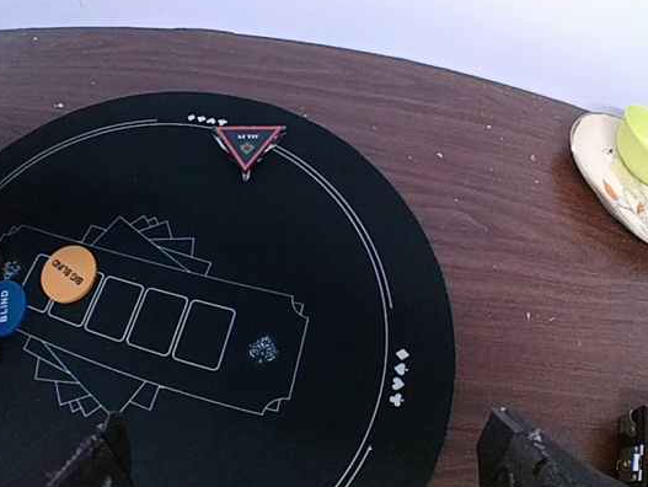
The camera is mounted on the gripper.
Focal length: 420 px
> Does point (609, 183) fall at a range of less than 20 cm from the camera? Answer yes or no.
No.
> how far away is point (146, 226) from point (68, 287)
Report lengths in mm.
Estimated: 80 mm.
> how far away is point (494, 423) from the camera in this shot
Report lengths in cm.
Maybe 9 cm.
